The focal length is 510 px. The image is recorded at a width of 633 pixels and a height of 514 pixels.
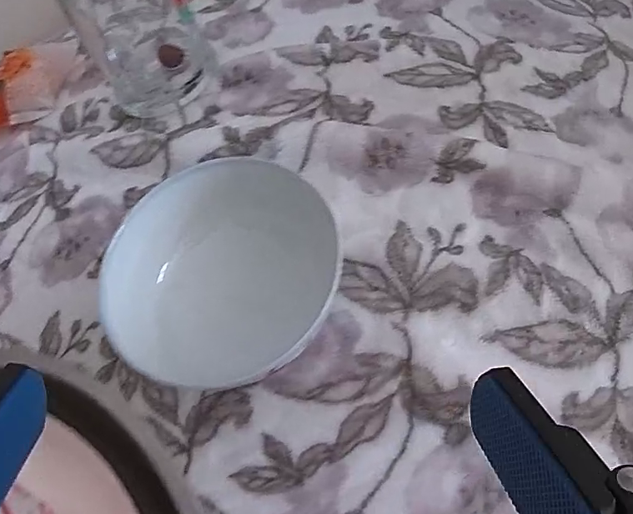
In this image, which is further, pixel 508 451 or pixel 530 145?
pixel 530 145

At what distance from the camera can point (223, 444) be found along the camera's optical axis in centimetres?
23.4

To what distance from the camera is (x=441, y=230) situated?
264 mm

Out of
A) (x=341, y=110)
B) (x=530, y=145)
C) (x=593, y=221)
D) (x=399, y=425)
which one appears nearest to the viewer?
(x=399, y=425)

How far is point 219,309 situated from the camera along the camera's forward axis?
24.6 centimetres

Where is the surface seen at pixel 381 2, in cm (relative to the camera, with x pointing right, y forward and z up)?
(5.5, 36.2, 19.6)

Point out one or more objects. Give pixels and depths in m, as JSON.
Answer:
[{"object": "pan", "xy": [161, 472], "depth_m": 0.175}, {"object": "bowl", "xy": [218, 272], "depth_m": 0.252}, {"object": "desk", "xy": [494, 214], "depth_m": 0.261}]

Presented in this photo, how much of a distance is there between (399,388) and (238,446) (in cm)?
8.0

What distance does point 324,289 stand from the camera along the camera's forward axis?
214mm

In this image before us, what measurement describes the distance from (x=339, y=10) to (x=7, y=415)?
14.47 inches

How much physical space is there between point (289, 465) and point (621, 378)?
16.1 centimetres

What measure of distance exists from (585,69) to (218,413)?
30.8 centimetres

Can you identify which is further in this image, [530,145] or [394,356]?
[530,145]

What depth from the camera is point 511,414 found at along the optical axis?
0.312 ft

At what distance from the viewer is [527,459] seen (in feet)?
0.285

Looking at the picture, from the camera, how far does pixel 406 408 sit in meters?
0.226

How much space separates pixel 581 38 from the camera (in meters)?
0.308

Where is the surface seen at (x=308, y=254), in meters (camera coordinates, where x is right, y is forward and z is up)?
(-0.004, 0.234, 0.001)
